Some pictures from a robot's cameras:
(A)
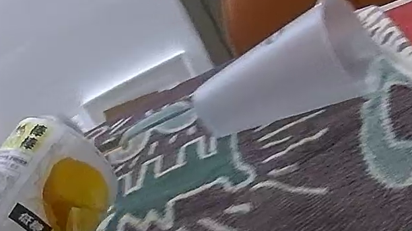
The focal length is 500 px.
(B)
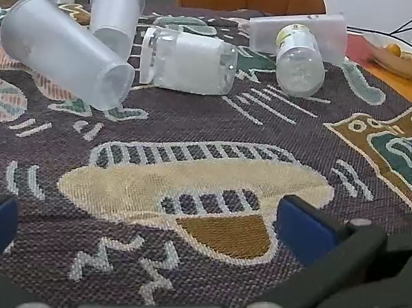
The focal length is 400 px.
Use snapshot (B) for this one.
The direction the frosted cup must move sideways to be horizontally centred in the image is right.
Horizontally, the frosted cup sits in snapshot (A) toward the right.
